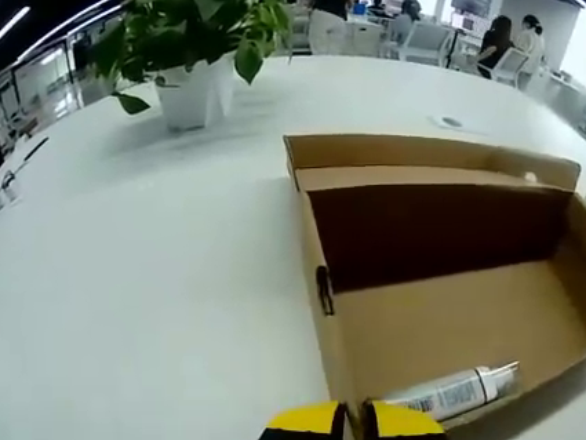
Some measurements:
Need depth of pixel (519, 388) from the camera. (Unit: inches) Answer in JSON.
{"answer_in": 5.8}
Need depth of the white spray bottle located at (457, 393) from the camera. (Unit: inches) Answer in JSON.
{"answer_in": 5.4}
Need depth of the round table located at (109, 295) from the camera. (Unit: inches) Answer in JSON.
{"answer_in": 9.9}
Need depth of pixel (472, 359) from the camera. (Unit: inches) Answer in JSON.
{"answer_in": 7.0}
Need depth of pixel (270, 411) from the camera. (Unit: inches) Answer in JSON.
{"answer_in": 6.7}
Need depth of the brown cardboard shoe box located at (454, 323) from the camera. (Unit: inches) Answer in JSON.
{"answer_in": 8.0}
